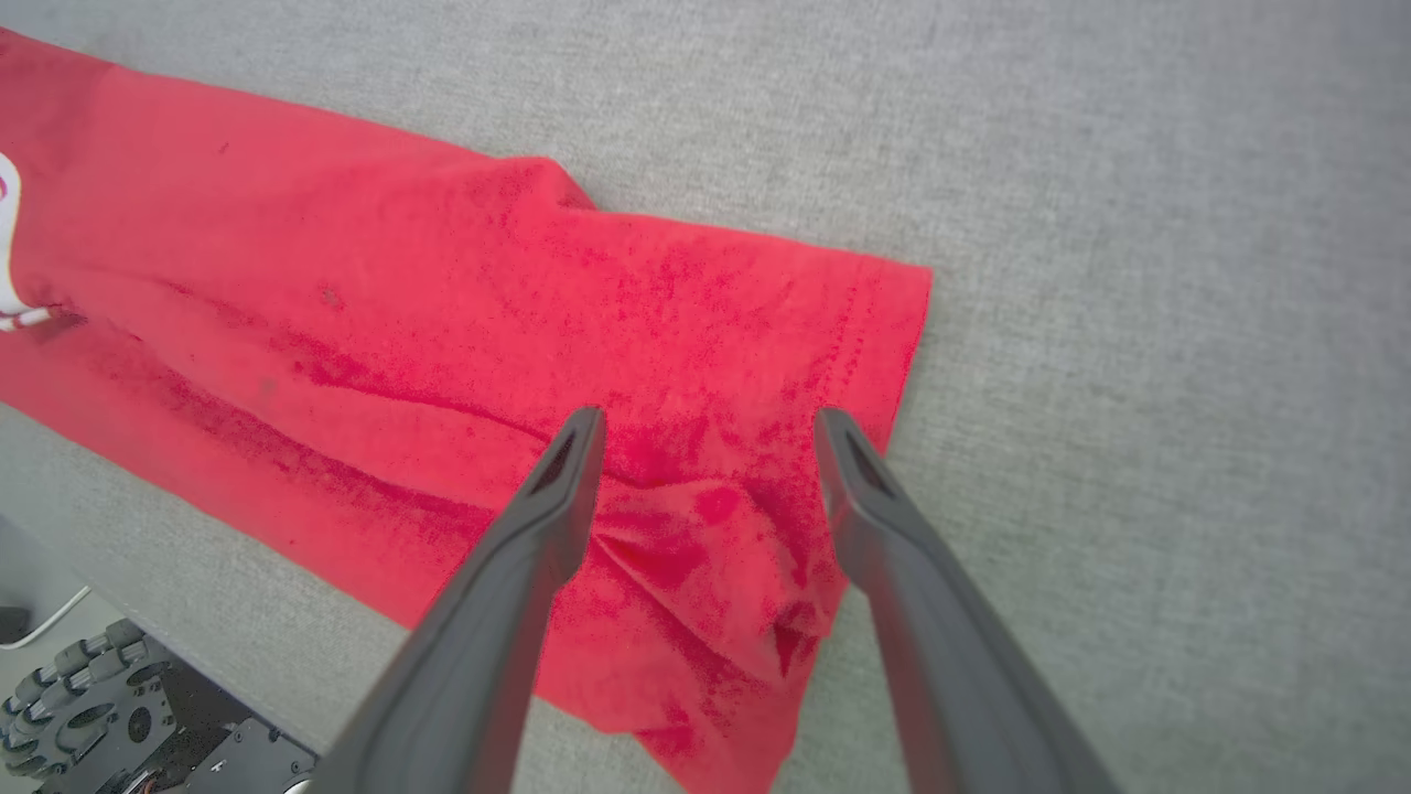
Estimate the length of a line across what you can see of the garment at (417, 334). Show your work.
Physical span ≈ 13.4 cm
Edge pixels: (344, 590), (470, 151)
Span in pixels = √((470 - 344)² + (590 - 151)²) = 457 px
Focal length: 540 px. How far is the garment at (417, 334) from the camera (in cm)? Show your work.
Depth = focal length · physical span / span in pixels = 540 · 13.4 / 457 = 15.8 cm
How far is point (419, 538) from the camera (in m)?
0.15
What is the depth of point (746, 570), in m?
0.12
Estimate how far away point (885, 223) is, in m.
0.14
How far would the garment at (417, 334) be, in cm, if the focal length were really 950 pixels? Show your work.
Depth = focal length · physical span / span in pixels = 950 · 13.4 / 457 = 27.9 cm
